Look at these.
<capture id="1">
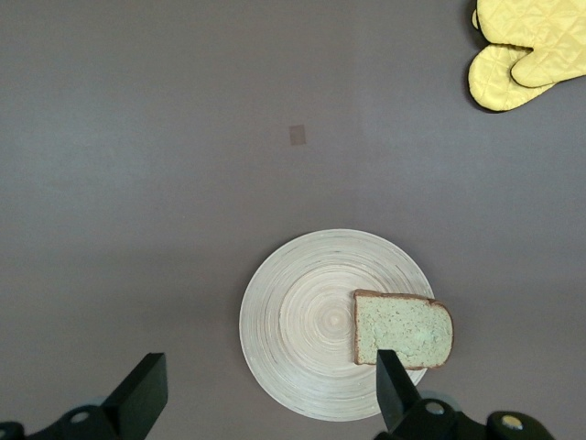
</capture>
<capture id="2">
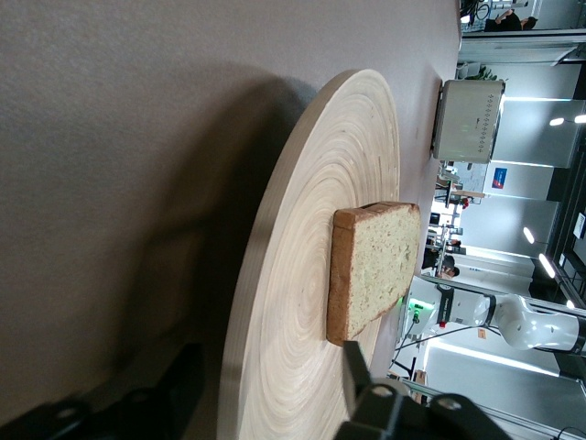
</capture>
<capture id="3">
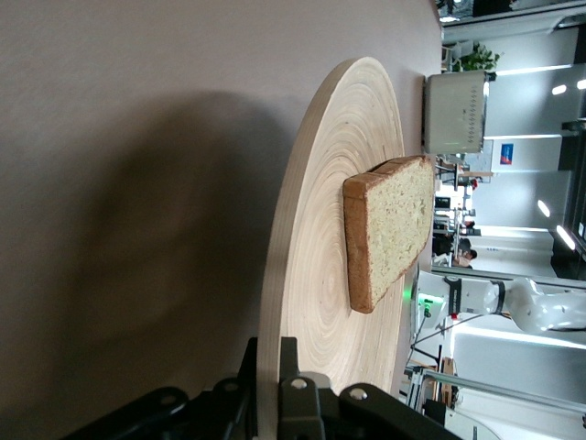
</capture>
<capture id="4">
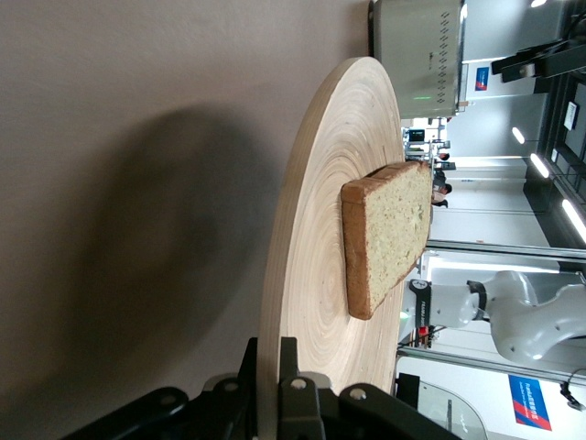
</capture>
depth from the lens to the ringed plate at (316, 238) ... 21.2 cm.
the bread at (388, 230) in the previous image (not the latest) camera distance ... 28.7 cm.
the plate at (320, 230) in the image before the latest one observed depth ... 22.0 cm.
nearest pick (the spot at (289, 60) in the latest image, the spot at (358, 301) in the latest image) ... The spot at (358, 301) in the latest image.
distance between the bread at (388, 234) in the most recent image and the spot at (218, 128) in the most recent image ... 15.4 cm.
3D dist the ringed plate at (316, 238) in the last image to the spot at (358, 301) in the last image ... 8.7 cm.
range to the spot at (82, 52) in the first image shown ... 54.6 cm.
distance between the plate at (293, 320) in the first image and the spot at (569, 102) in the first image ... 54.1 cm.
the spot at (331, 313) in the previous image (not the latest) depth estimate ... 25.0 cm.
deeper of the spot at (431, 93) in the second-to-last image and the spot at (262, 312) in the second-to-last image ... The spot at (431, 93) in the second-to-last image.
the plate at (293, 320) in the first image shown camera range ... 56.8 cm.
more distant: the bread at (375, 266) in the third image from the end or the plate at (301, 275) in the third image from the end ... The bread.
